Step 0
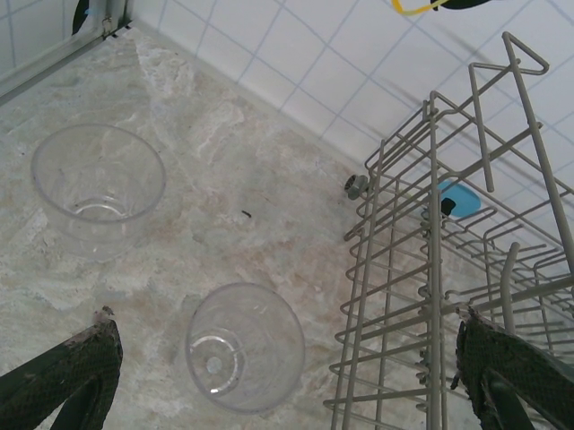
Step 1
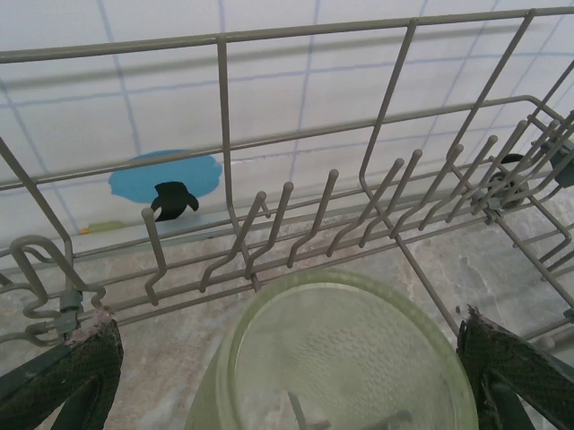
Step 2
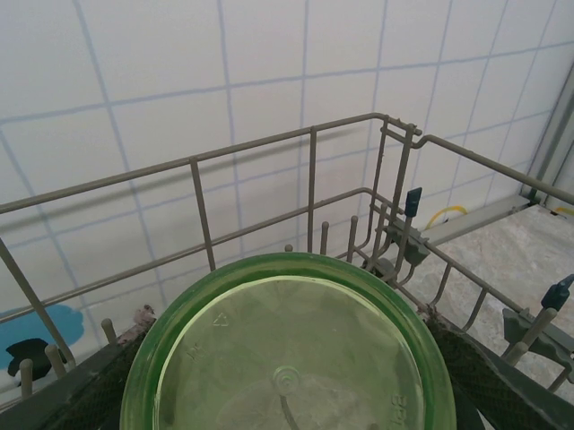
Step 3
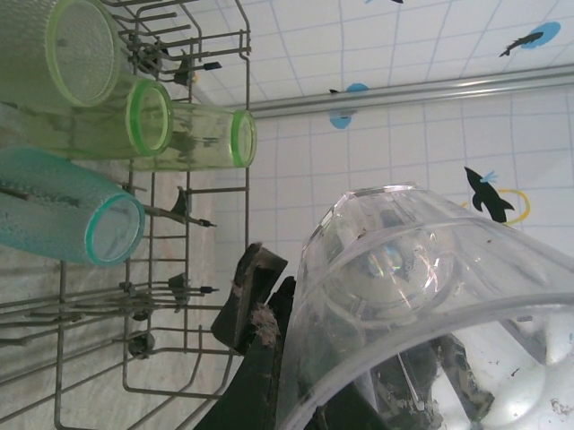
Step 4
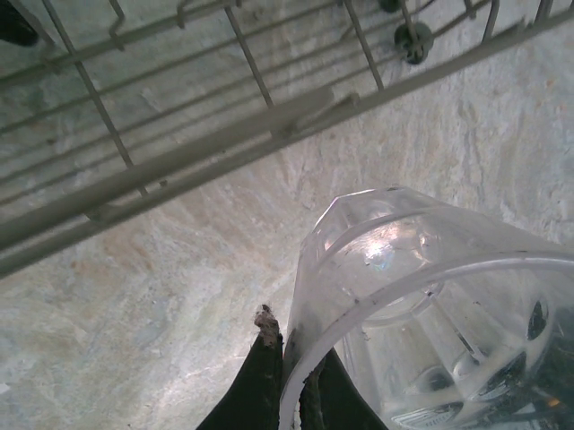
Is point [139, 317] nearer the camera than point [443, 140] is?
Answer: yes
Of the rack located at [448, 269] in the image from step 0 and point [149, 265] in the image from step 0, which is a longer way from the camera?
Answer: The farther one is the rack located at [448, 269] in the image from step 0.
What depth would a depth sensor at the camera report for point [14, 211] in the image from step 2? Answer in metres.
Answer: Its depth is about 0.228 meters.
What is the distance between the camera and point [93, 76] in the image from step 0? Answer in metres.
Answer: That's 0.388 meters.
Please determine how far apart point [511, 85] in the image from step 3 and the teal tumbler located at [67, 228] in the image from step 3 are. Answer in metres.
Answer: I get 0.793 meters.
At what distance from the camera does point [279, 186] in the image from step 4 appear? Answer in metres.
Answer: Estimated at 0.296 meters.
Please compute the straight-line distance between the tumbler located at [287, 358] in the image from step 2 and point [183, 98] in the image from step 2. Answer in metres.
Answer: Roughly 0.205 meters.
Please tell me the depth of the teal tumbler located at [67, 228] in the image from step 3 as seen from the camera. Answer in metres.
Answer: I'd say 0.224 meters.
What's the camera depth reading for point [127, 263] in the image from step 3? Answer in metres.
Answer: 0.425 meters from the camera.
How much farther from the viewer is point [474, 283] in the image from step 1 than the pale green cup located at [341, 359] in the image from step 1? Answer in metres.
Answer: 0.161 meters behind.
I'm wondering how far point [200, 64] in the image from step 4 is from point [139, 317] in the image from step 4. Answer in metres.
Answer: My estimate is 0.207 meters.
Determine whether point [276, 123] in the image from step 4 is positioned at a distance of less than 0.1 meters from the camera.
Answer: no
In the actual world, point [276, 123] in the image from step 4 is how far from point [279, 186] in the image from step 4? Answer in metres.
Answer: About 0.052 meters.
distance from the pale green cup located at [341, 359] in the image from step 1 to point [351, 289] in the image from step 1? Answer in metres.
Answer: I get 0.024 meters.
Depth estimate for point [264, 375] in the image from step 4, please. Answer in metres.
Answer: 0.066 meters.
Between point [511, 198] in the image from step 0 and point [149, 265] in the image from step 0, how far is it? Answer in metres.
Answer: 0.518 meters
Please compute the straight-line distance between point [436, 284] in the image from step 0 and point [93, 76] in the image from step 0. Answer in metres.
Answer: Straight line: 0.405 meters.
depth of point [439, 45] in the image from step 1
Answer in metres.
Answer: I'd say 0.268 meters.
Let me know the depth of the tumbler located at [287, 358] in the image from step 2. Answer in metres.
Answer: About 0.087 meters from the camera.
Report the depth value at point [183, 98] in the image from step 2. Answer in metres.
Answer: About 0.240 meters from the camera.
